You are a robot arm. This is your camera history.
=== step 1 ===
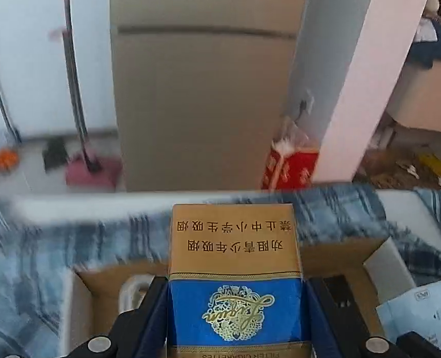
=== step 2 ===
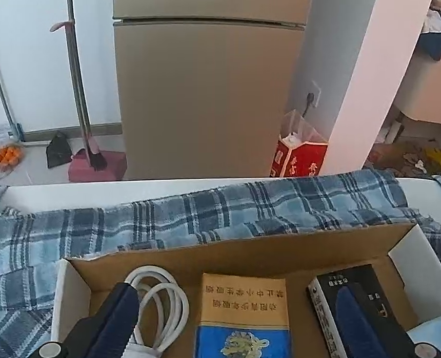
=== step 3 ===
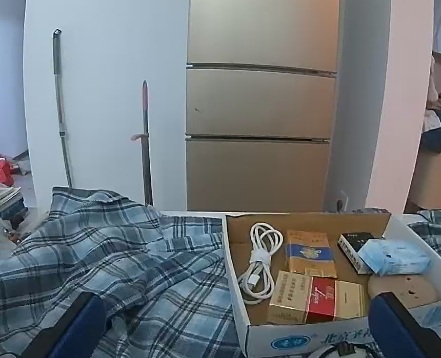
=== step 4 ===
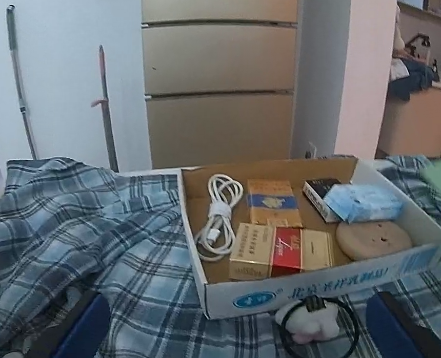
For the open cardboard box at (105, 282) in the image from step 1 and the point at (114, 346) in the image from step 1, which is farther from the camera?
the open cardboard box at (105, 282) in the image from step 1
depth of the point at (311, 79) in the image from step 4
about 57.5 inches
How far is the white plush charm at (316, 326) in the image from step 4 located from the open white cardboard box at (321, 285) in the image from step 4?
about 1.7 inches
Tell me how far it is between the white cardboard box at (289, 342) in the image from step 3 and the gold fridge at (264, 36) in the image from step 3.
about 38.3 inches
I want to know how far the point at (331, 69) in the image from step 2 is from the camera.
about 45.0 inches
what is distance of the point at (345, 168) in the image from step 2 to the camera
about 52.5 inches
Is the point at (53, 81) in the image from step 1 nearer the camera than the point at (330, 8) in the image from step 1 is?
no
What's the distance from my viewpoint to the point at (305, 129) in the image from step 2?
about 48.4 inches
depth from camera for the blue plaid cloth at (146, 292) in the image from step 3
about 11.2 inches
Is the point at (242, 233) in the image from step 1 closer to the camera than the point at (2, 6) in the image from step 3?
yes
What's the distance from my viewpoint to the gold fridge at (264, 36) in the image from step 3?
about 38.2 inches
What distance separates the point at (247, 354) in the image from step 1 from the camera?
about 3.7 inches
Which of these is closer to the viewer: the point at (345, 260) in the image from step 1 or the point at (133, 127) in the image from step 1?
the point at (345, 260) in the image from step 1
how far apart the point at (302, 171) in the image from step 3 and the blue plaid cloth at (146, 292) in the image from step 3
about 36.7 inches
